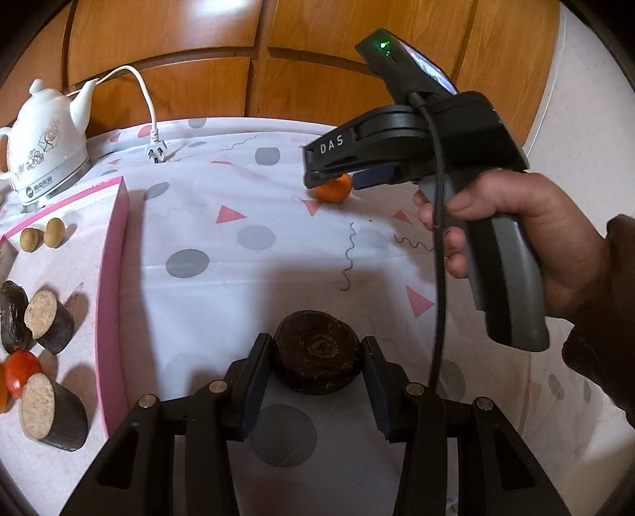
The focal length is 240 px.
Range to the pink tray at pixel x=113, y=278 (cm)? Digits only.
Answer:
11.1
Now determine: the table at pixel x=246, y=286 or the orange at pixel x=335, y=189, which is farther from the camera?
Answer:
orange
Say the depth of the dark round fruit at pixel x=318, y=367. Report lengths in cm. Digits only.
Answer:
9.9
